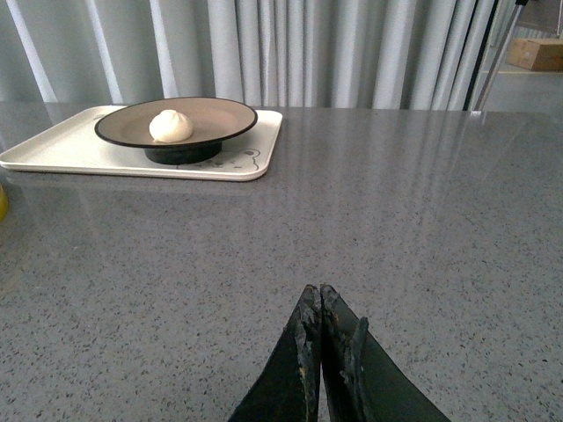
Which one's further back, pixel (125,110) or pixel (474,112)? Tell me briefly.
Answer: Of pixel (125,110) and pixel (474,112), the one farther from the camera is pixel (474,112).
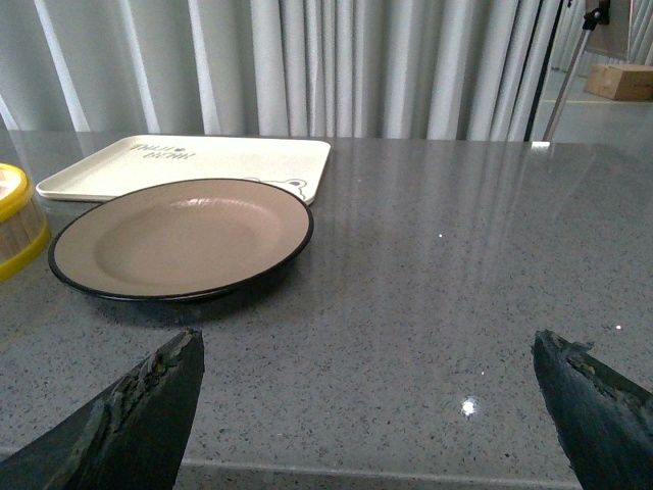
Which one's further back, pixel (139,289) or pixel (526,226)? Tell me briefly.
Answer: Of pixel (139,289) and pixel (526,226), the one farther from the camera is pixel (526,226).
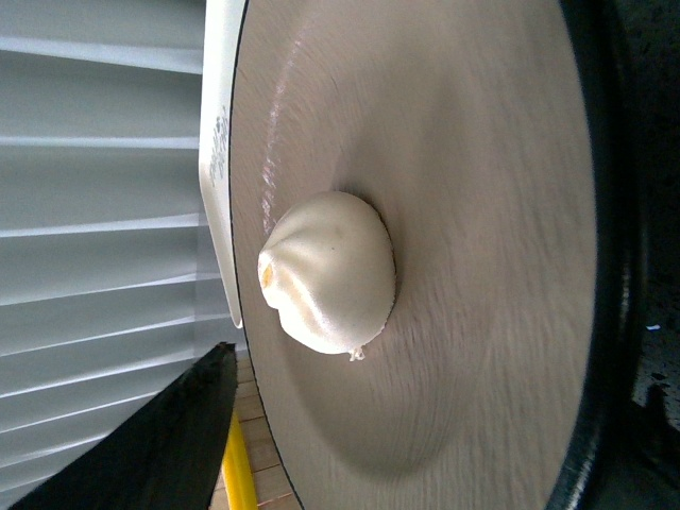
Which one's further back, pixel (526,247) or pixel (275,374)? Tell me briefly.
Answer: Of pixel (526,247) and pixel (275,374), the one farther from the camera is pixel (275,374).
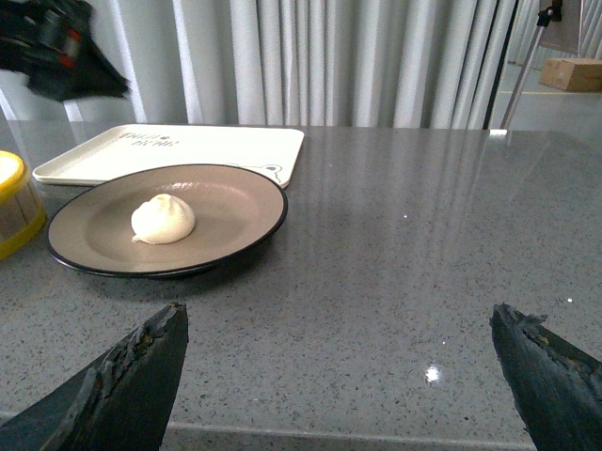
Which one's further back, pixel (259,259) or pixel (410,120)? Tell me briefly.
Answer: Of pixel (259,259) and pixel (410,120), the one farther from the camera is pixel (410,120).
